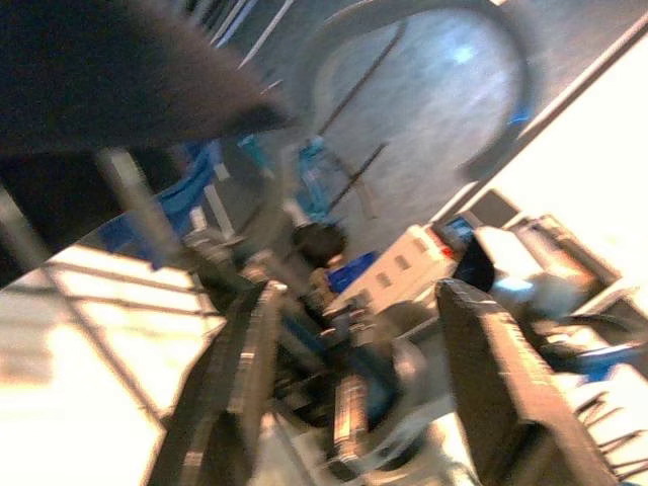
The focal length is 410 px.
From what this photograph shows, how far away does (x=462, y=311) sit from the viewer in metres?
0.094

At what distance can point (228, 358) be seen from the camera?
7.7 cm

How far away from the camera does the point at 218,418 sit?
66 millimetres

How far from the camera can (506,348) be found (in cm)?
7.6

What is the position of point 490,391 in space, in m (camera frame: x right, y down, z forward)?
(0.030, 0.027, 0.075)

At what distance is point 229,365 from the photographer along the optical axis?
76 millimetres

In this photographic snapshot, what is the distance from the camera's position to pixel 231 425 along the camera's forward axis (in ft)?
0.221

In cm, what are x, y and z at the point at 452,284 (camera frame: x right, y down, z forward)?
(3.3, 1.1, 10.9)

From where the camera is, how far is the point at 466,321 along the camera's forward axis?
0.297 feet

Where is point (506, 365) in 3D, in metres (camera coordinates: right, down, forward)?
(0.032, 0.022, 0.072)

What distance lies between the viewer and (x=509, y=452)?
0.069 metres

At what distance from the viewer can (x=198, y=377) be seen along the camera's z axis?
0.074 metres
